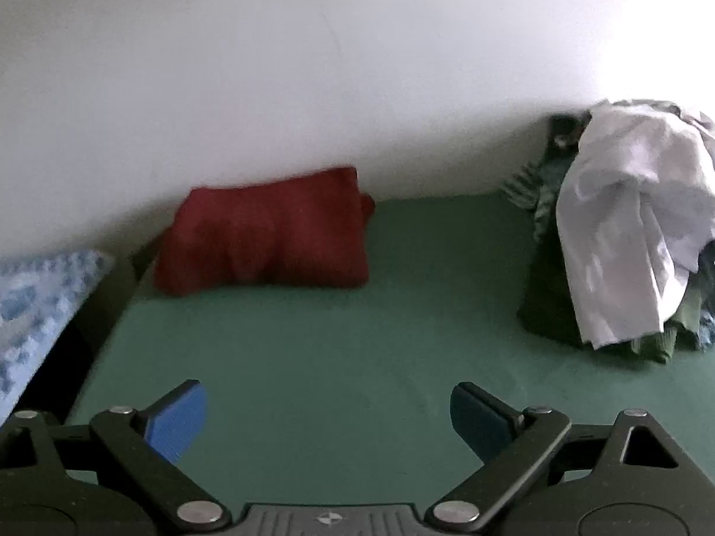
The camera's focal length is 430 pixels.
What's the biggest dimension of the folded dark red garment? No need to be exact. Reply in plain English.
My estimate is 0.24 m.

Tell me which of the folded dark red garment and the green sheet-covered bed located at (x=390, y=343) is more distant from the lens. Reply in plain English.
That's the folded dark red garment.

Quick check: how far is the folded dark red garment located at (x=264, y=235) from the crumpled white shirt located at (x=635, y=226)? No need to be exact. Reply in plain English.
0.39 m

